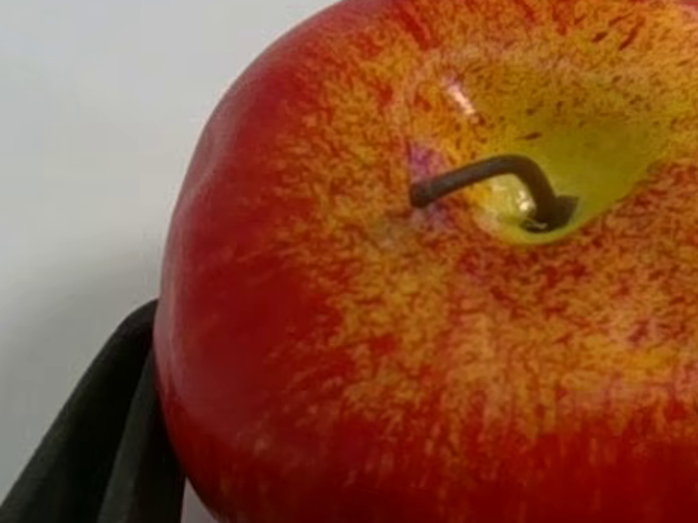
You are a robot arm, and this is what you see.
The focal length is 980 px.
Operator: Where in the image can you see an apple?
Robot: <528, 309>
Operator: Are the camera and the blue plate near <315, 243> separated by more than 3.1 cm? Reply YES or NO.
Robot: Not in the image.
